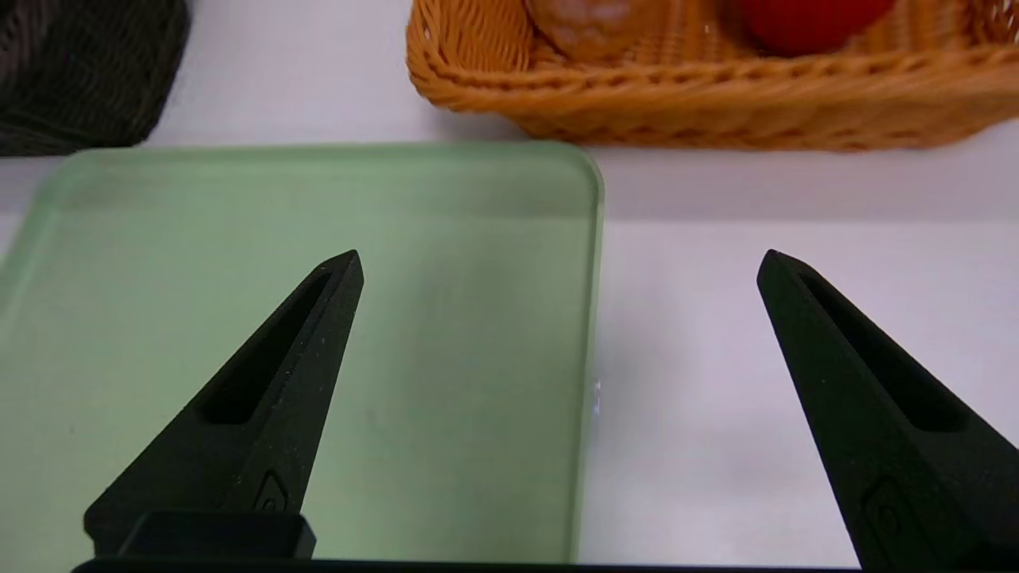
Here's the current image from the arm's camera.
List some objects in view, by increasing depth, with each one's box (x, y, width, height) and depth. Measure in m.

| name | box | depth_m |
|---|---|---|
| orange wicker basket | [408, 0, 611, 151] | 0.183 |
| green tray | [0, 143, 603, 428] | 0.253 |
| black wicker basket | [0, 0, 190, 156] | 0.299 |

